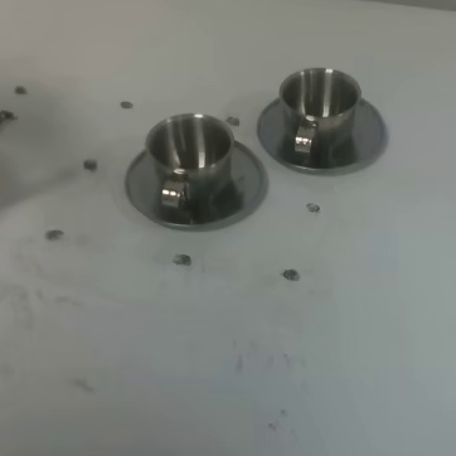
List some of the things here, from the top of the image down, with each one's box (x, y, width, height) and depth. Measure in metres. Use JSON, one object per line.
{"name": "metal cup", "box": [280, 68, 82, 89], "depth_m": 0.551}
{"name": "metal saucer", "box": [257, 100, 131, 75], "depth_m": 0.551}
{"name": "metal cup", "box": [146, 113, 88, 97], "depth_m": 0.514}
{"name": "metal saucer", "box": [126, 141, 142, 90], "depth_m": 0.515}

